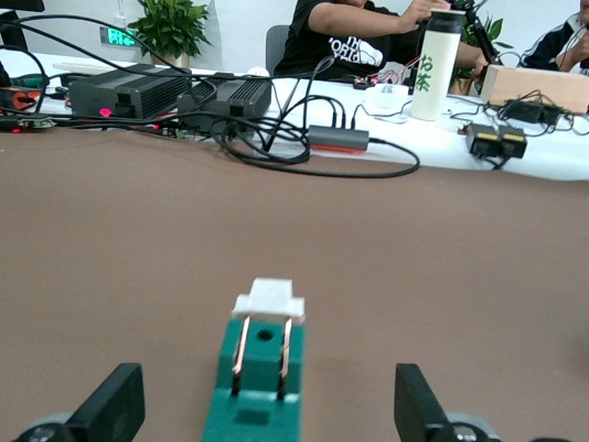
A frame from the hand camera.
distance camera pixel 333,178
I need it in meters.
The depth is 0.552 m.

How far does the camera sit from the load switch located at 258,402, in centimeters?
I'd estimate 19.8 cm.

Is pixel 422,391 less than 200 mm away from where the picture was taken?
Yes

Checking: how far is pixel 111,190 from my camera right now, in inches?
That's 18.4 in.

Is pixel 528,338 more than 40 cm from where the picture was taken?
No

